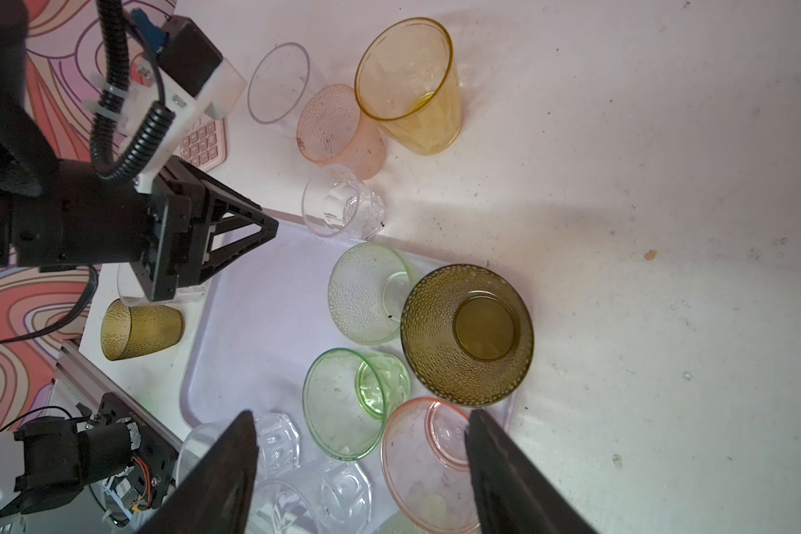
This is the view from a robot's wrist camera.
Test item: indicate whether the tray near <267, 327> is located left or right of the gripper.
left
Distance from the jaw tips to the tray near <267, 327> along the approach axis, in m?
0.247
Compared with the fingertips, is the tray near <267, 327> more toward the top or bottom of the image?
top
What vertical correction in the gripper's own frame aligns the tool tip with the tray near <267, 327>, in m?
0.174 down
